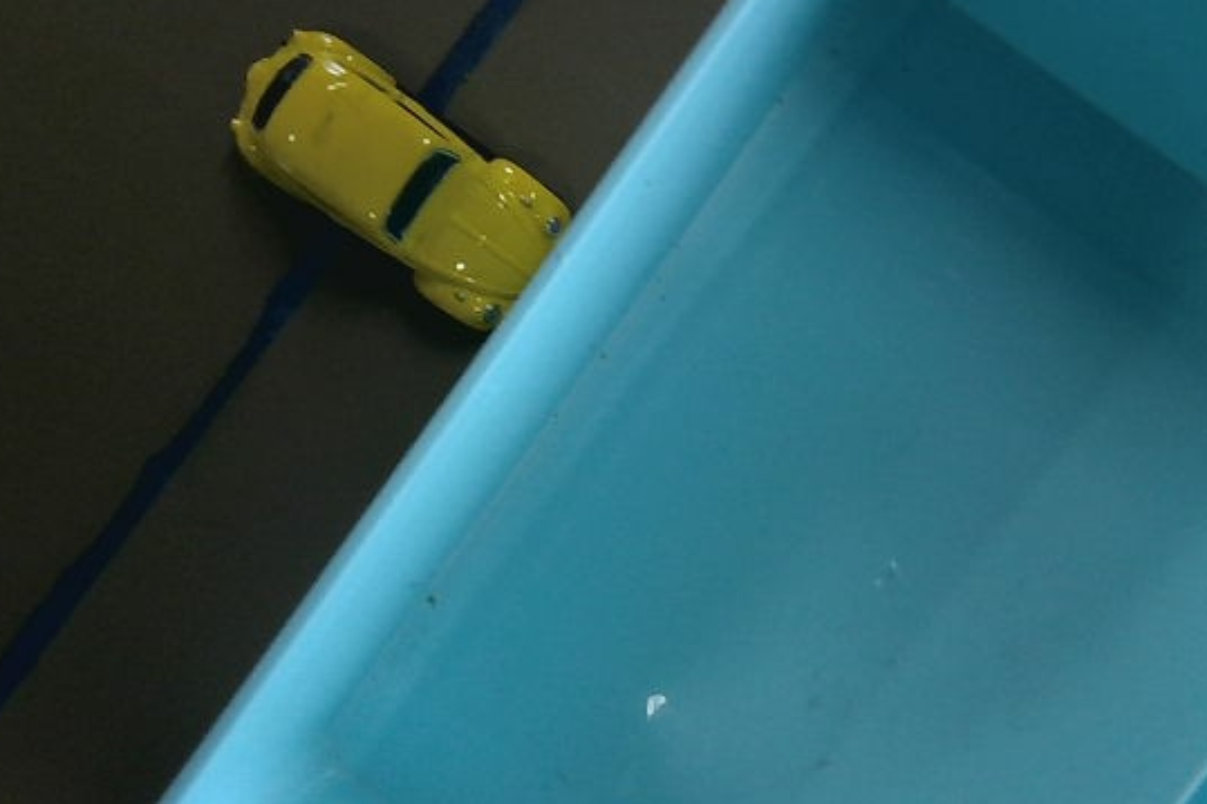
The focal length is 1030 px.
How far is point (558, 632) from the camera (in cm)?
32.1
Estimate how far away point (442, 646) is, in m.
0.32
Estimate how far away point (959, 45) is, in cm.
31.3
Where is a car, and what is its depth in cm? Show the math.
Pixel: (325, 124)
Endpoints: (350, 230), (431, 117)
Apparent span = √((431 − 350)² + (230 − 117)²) = 139 px
Physical span ≈ 4.1 cm
Depth = focal length × physical span / apparent span = 1030 × 4.1 / 139 = 30.4 cm
